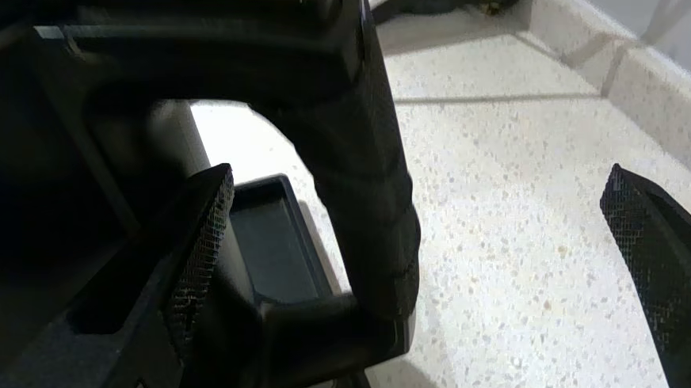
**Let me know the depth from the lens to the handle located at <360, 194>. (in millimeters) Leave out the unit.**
109

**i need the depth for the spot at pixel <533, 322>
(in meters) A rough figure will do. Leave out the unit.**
0.25

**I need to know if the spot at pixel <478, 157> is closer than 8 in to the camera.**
no

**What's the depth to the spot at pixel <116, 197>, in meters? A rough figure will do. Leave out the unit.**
0.10

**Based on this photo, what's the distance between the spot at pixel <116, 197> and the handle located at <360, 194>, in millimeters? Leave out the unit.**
47

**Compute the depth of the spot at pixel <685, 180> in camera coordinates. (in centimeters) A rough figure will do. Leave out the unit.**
32

